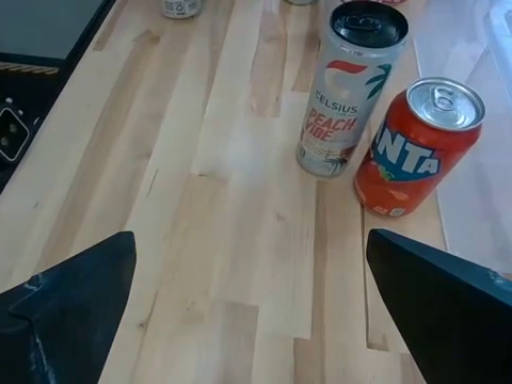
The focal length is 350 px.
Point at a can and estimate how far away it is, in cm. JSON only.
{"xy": [429, 131], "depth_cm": 23.7}
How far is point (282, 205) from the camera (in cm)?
34.1
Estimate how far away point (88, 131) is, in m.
0.397
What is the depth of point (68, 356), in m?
0.070
